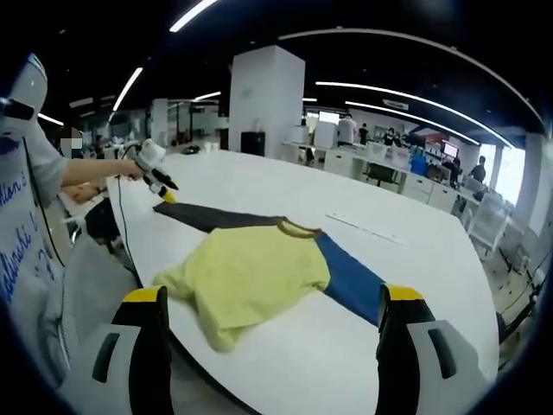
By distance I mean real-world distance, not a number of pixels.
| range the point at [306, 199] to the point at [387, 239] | 0.37 meters |
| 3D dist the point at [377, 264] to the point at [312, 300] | 0.22 meters |
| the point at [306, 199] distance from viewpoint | 0.75 meters |
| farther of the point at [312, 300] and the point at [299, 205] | The point at [299, 205] |
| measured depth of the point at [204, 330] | 0.24 meters |
